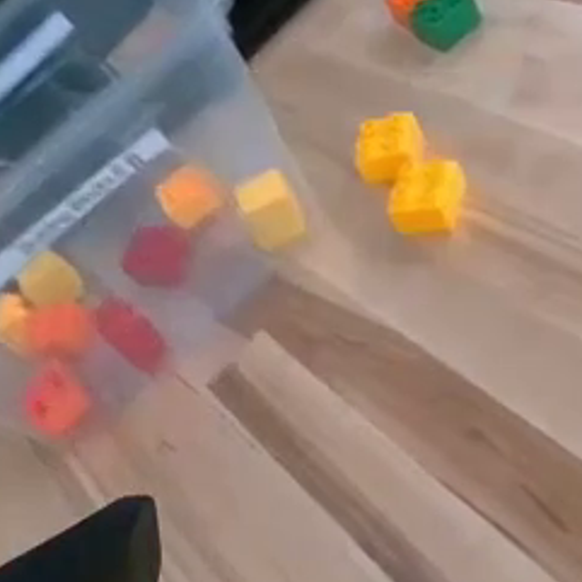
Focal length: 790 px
<question>Using depth, how far is the small yellow cube @ (264, 196) from the red block @ (126, 329)?</question>
<answer>102 mm</answer>
<question>Using depth, how far is the yellow block @ (431, 184) from the green brick @ (447, 15)?</question>
<answer>144 mm</answer>
<question>How far off is the small yellow cube @ (264, 196) from whoever took this picture?</question>
<answer>413 mm</answer>
<question>Quick one: is the yellow block @ (431, 184) under 20 mm wide?</question>
<answer>no</answer>
